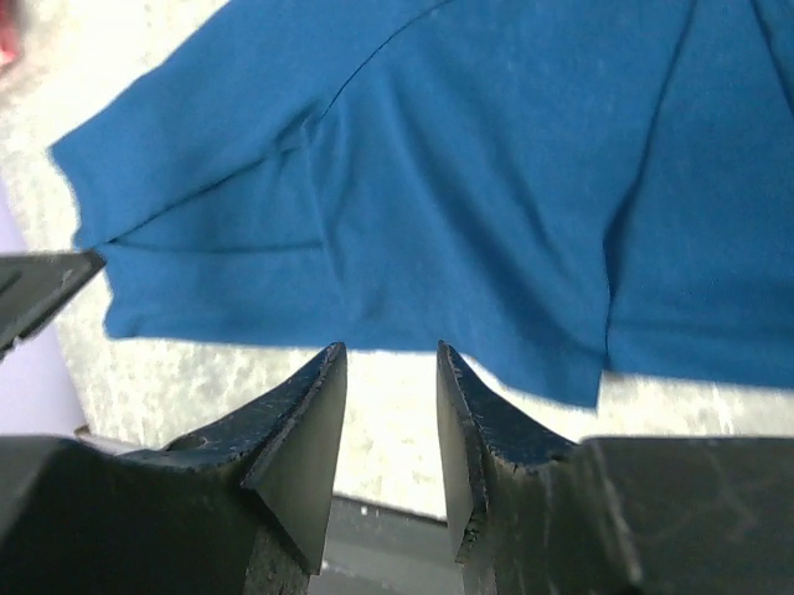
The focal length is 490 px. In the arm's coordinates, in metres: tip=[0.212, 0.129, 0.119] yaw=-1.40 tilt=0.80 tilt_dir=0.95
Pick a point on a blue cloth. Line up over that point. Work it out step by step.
Blue cloth: at (544, 186)
Where the gripper would land: (527, 276)
Offset right in the picture ≈ 0.003 m
Offset up in the picture ≈ 0.041 m
Picture right, in the arm's axes = (cos(yaw), sin(yaw)) = (cos(-1.40), sin(-1.40)) = (0.170, -0.985)
Picture up, in the arm's axes = (-sin(yaw), cos(yaw)) = (0.985, 0.170)
Move = offset right × picture right + offset up × picture up = 0.003 × (0.170, -0.985) + 0.041 × (0.985, 0.170) = (0.041, 0.004) m
New position = tip + move = (0.212, 0.129) + (0.041, 0.004) = (0.253, 0.133) m
Distance to move = √(0.041² + 0.004²) = 0.041 m
Lined up before moving (within 0.02 m)? 0.041 ≥ 0.02, so no
